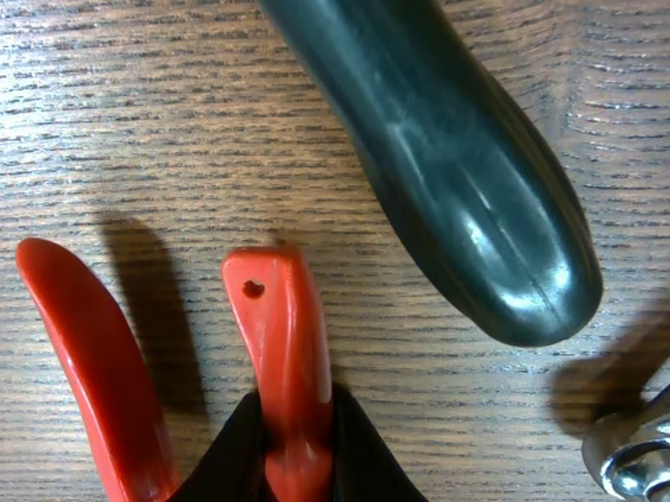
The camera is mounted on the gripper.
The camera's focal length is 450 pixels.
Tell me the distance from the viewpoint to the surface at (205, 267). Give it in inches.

3.3 inches from the camera.

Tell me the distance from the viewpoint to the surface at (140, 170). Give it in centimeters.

The surface at (140, 170) sits about 7.5 centimeters away.

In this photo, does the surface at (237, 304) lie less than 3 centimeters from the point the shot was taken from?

No

